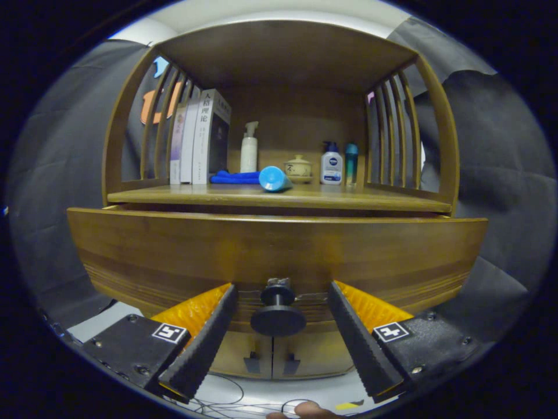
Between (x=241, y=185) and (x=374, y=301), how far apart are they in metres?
0.291

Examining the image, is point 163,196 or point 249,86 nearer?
point 163,196

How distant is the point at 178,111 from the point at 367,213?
463 mm

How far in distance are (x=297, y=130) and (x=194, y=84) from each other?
0.358 meters

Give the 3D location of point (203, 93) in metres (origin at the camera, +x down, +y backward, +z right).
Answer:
(-0.312, -0.326, -0.180)

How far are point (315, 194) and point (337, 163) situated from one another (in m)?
0.319

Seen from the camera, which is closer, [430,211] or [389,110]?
[430,211]

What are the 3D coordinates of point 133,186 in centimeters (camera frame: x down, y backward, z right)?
(-4.8, -25.5, -26.0)

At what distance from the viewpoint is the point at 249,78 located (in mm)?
411

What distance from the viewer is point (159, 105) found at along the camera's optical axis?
289mm

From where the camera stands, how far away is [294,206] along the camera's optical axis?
0.620ft

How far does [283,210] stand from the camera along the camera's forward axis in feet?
0.623

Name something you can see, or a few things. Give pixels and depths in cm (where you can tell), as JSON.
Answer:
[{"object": "round knob", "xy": [278, 311]}, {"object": "spray bottle", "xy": [250, 148], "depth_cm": 47.2}, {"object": "folded blue cloth", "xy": [233, 177], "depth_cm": 39.5}, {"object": "lotion bottle", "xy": [331, 164], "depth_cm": 48.7}, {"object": "books", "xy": [201, 137], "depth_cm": 35.6}, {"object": "small lidded pot", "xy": [299, 167], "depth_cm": 44.9}]

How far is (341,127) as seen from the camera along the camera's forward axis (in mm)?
492

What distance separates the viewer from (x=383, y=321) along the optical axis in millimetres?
72

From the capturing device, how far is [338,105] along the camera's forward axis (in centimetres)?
47.4

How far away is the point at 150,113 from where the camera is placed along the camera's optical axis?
0.256 m
